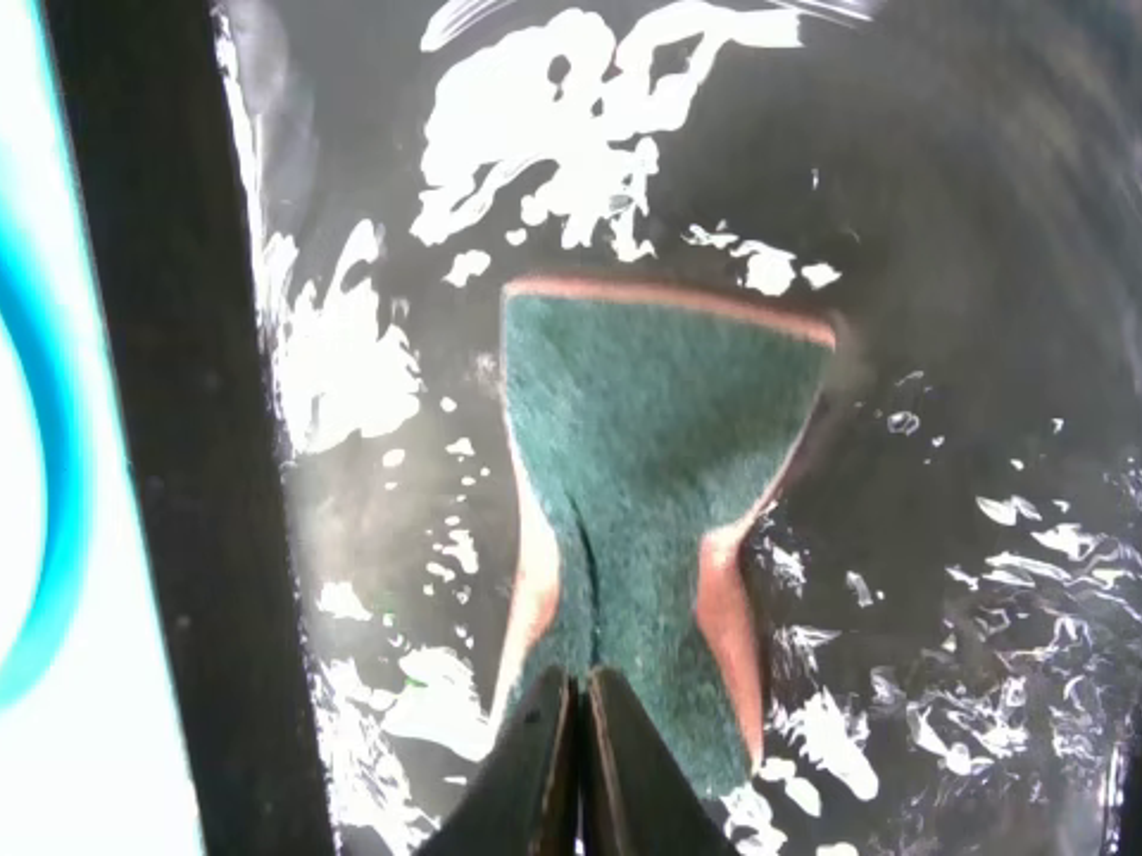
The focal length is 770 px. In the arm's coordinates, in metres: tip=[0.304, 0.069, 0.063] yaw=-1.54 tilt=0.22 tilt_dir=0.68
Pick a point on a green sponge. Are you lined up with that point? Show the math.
Green sponge: at (660, 376)
Going straight down, the gripper lands at: (615, 536)
Offset right in the image ~ 0.007 m
Offset up in the image ~ 0.030 m
Image right, in the arm's axes = (cos(yaw), sin(yaw)) = (cos(-1.54), sin(-1.54)) = (0.031, -1.000)
Image up, in the arm's axes = (-sin(yaw), cos(yaw)) = (1.000, 0.031)
Move = offset right * image right + offset up * image up = 0.007 * (0.031, -1.000) + 0.030 * (1.000, 0.031) = (0.030, -0.006) m
Goal = tip + move = (0.304, 0.069) + (0.030, -0.006) = (0.334, 0.063) m
Distance to move = sqrt(0.030**2 + (-0.006)**2) = 0.031 m
Lined up (within 0.02 m)? 0.031 >= 0.02, so no
